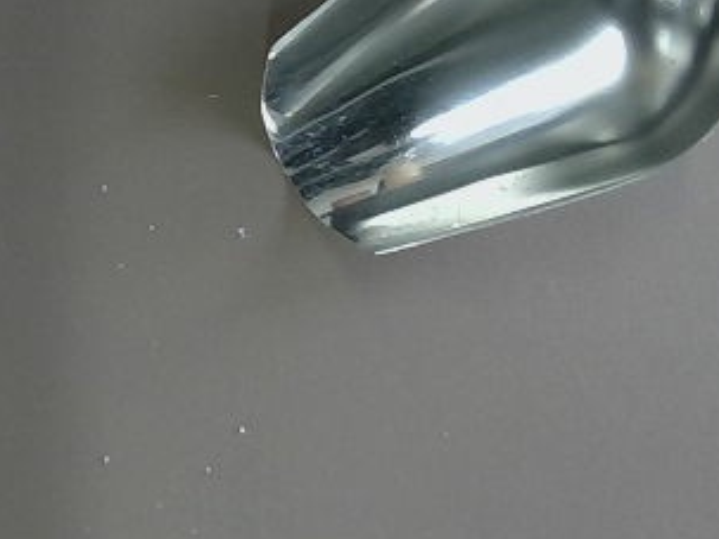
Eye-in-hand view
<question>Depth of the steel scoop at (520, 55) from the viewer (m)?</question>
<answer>about 0.311 metres</answer>
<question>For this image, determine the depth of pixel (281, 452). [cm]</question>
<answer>about 35.1 centimetres</answer>
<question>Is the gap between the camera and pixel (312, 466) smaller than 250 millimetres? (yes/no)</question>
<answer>no</answer>
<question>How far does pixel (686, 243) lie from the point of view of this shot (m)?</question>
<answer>about 0.353 metres</answer>
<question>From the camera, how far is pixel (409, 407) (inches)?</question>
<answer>about 13.9 inches</answer>
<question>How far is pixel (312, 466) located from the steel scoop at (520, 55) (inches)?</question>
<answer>about 5.7 inches</answer>
